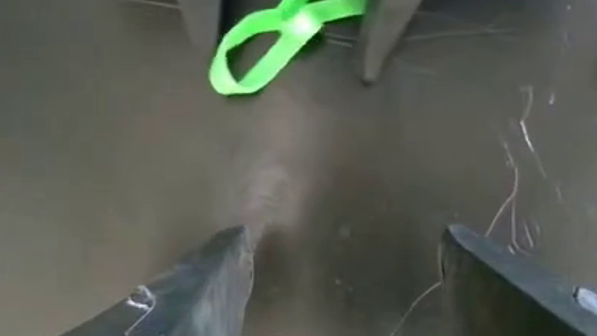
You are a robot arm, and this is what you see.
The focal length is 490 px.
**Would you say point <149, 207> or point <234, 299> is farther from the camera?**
point <149, 207>

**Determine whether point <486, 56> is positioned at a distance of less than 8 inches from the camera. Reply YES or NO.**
YES

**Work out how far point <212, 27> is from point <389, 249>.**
around 3.1 inches

